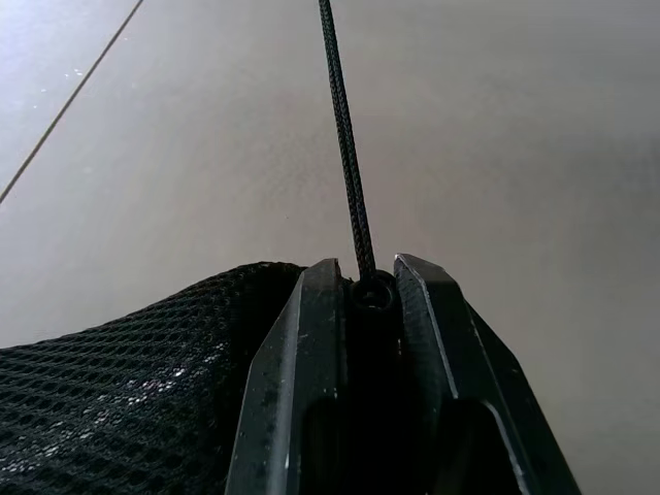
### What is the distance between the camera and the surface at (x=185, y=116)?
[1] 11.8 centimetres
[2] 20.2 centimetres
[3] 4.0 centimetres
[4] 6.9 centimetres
2

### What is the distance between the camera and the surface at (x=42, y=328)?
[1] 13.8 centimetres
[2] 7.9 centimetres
1

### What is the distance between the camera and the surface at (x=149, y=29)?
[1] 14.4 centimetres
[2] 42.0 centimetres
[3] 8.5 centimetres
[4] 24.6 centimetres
4

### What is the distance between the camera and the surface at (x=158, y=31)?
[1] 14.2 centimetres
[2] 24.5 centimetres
2

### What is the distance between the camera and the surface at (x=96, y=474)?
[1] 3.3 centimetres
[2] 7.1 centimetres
2

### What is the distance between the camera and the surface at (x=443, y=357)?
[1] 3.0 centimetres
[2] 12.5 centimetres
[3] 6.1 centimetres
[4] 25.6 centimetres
3

